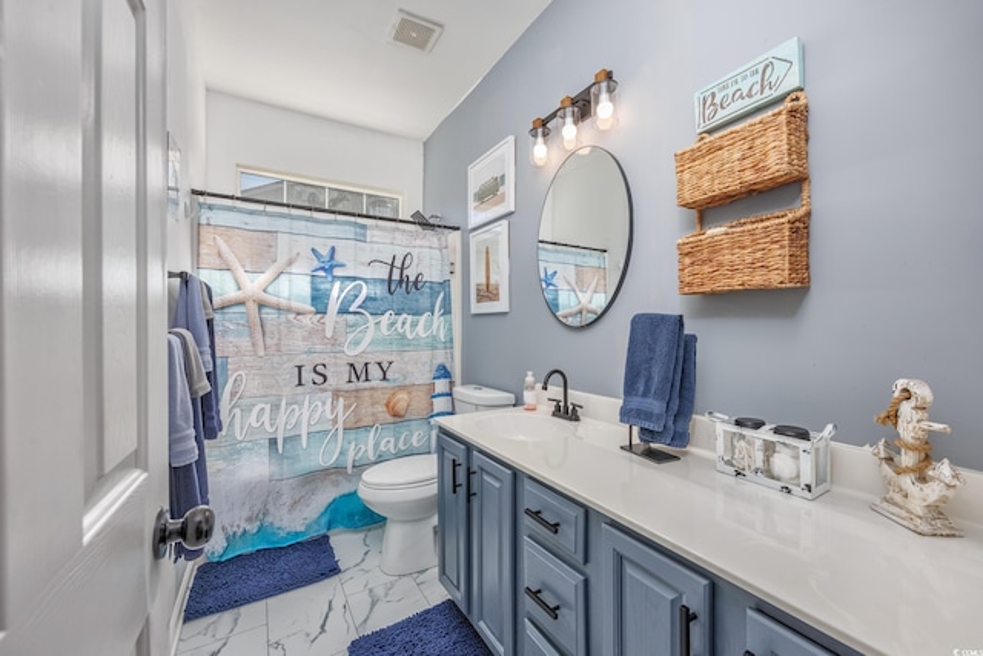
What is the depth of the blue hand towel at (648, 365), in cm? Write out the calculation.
Edge pixels: (659, 313), (646, 429)
Physical size ~ 35.2 cm
Size in pixels = sqrt((659 - 646)**2 + (429 - 313)**2) = 117 px
Focal length ~ 410 px
Distance from the camera = focal length * physical size / size in pixels = 410 * 35.2 / 117 = 123.4 cm
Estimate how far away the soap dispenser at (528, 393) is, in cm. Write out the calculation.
Edge pixels: (529, 370), (529, 411)
Physical size ~ 18.8 cm
Size in pixels = 411 - 370 = 41 px
Distance from the camera = focal length * physical size / size in pixels = 410 * 18.8 / 41 = 188.0 cm
